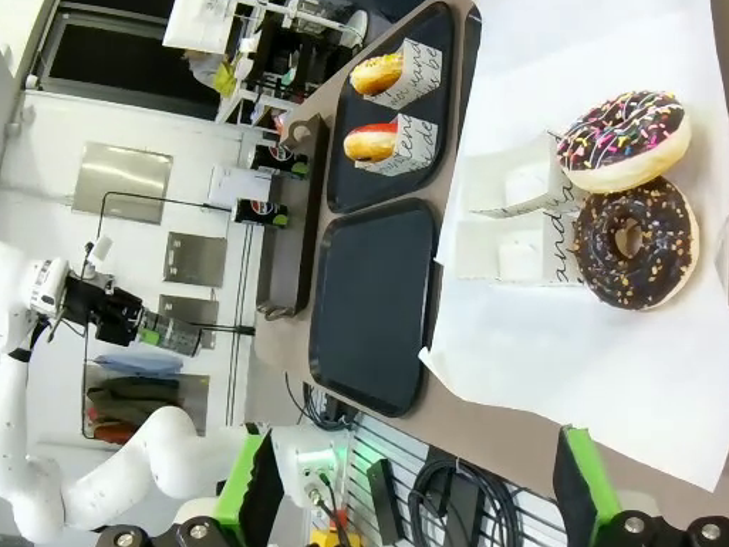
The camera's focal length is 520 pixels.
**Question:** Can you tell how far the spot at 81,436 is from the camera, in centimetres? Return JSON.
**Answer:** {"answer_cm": 326}

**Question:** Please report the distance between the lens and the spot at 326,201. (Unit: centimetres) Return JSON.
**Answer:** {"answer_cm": 79}

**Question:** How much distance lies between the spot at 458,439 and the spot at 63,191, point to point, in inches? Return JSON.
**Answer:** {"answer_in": 141}

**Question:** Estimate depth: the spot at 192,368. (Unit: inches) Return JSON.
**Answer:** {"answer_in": 141}

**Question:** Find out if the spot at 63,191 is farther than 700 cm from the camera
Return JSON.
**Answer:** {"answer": false}

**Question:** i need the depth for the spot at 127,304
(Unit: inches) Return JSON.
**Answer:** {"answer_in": 28}

